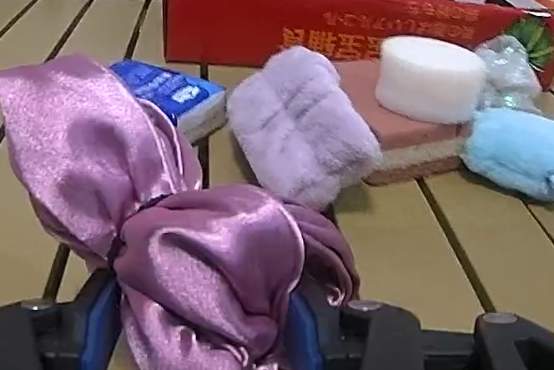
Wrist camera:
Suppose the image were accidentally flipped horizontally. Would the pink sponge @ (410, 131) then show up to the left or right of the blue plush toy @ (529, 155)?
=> Right
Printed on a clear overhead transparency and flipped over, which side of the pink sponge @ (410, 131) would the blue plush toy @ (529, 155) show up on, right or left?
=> Left
